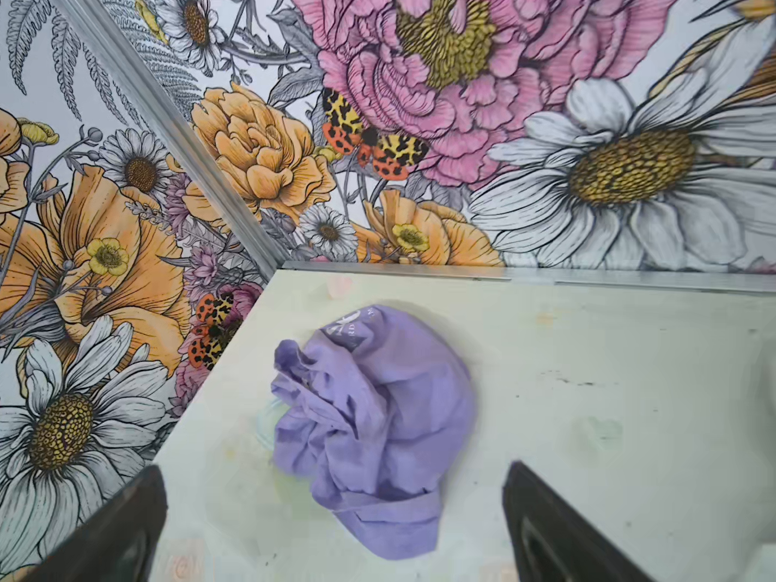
The separation between the fingertips and the purple cloth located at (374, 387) measures 313 millimeters.
